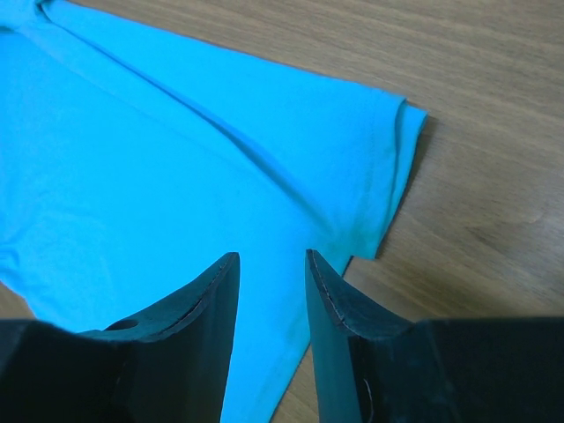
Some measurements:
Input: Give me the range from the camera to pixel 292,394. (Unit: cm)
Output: 22.3 cm
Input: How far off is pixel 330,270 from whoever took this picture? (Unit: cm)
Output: 11.7 cm
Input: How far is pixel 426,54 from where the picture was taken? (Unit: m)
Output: 0.183 m
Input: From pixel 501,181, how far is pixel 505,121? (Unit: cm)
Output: 2.9 cm
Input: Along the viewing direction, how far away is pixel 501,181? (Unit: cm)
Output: 16.5 cm
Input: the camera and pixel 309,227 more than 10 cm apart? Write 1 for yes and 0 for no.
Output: 1
